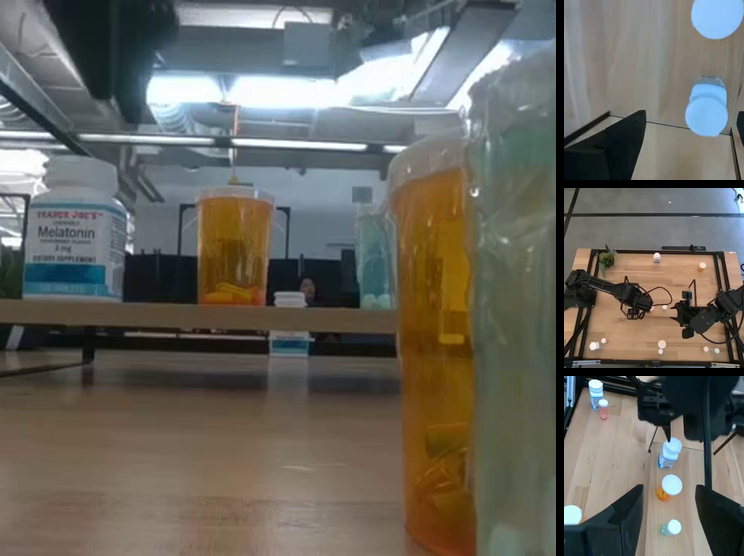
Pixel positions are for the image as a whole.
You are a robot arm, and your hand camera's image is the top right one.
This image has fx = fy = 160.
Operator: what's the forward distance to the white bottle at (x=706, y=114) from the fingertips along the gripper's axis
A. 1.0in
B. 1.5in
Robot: B. 1.5in
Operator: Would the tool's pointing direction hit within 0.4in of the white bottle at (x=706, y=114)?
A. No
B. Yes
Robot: A. No
